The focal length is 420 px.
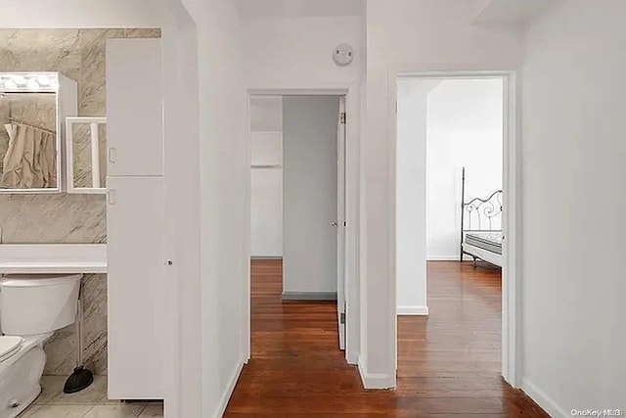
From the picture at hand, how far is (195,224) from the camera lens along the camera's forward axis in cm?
190

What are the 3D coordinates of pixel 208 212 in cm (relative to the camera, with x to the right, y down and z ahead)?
(-52, 2, 210)

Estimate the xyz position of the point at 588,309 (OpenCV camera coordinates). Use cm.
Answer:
(132, 48, 202)

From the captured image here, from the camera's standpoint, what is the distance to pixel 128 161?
2303 mm

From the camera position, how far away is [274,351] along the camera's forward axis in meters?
3.36

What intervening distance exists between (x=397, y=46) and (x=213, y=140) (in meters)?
1.37

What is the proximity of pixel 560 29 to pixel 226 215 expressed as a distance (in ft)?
7.02

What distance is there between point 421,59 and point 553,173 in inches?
42.3

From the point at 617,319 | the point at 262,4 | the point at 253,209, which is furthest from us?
the point at 253,209

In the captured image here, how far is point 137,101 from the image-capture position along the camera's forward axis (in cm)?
229

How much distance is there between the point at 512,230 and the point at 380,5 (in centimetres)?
169

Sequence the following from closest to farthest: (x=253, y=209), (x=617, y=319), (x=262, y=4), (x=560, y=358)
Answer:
(x=617, y=319) < (x=560, y=358) < (x=262, y=4) < (x=253, y=209)

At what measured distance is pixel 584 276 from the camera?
6.75 ft

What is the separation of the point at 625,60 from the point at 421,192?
2691mm

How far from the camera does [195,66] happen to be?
190cm

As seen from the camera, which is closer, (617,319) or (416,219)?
(617,319)

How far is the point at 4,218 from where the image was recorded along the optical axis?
2871 mm

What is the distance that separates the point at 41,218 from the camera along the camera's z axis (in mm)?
2891

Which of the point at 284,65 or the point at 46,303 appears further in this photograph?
the point at 284,65

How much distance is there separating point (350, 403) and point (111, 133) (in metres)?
2.07

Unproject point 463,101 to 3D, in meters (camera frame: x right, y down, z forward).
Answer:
(2.24, -1.60, 6.27)

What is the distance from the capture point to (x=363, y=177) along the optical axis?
286 cm

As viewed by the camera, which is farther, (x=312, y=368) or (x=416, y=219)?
(x=416, y=219)
